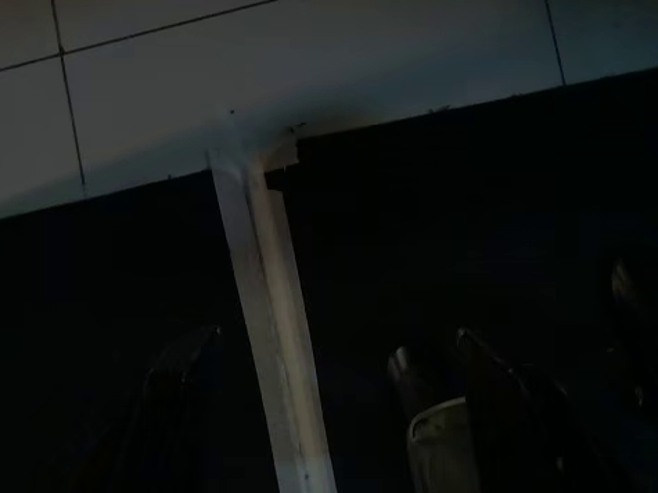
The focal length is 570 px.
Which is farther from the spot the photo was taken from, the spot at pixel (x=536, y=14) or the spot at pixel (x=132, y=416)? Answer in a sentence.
For the spot at pixel (x=536, y=14) versus the spot at pixel (x=132, y=416), the deeper object is the spot at pixel (x=536, y=14).
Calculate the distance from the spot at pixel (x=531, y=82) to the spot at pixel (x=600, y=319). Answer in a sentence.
The distance separating the spot at pixel (x=531, y=82) and the spot at pixel (x=600, y=319) is roughly 284 millimetres.
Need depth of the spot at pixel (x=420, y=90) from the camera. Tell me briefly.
The spot at pixel (x=420, y=90) sits 681 millimetres from the camera.
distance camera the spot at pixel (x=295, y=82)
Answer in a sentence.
The depth at the spot at pixel (x=295, y=82) is 685 millimetres.
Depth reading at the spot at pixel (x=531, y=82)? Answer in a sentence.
The depth at the spot at pixel (x=531, y=82) is 682 millimetres.
